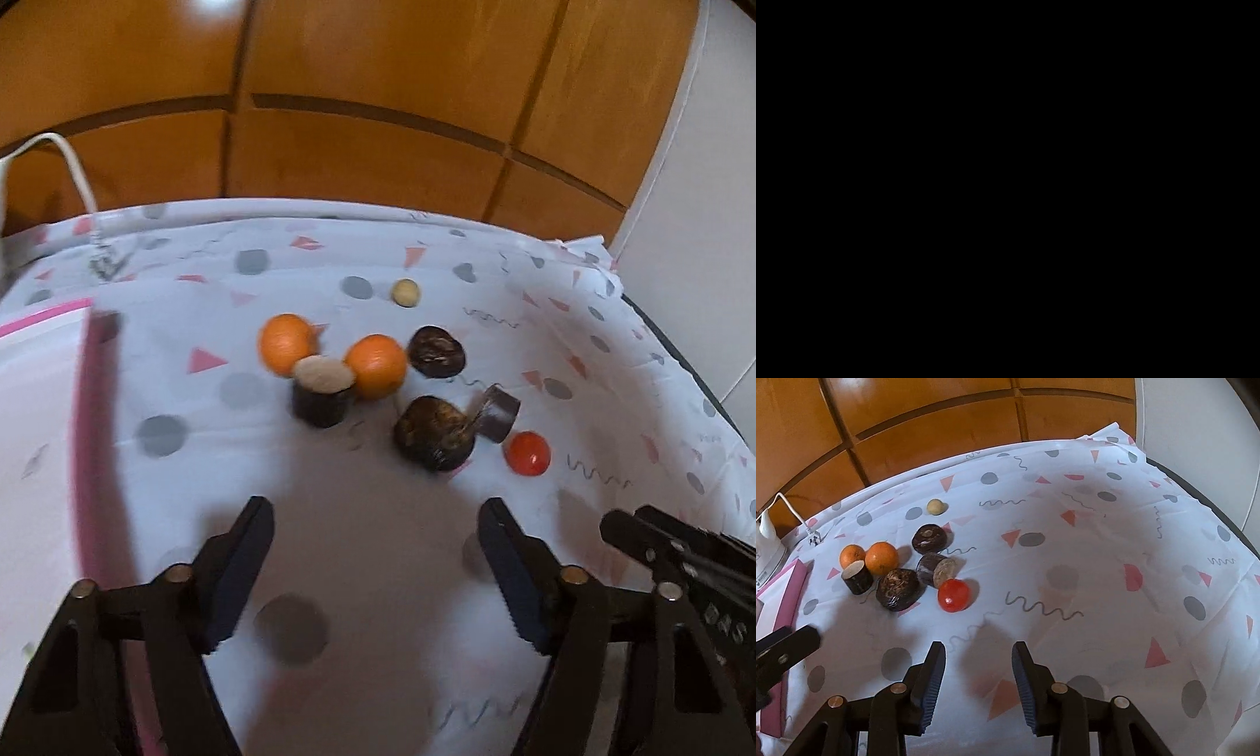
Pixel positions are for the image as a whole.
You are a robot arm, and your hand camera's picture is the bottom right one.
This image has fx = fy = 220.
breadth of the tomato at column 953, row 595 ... 1.1 inches.
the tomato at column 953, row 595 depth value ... 7.1 inches.
